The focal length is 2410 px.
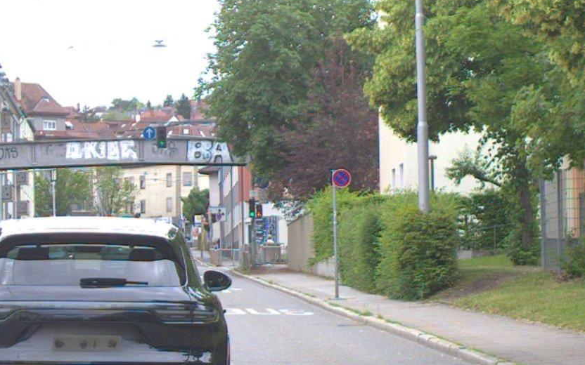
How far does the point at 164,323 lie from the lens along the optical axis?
1516 cm

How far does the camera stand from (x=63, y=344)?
15049mm

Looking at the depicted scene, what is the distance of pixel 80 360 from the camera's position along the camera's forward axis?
15.0m

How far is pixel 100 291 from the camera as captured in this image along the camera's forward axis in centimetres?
1512

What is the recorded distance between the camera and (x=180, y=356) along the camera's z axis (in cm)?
1515
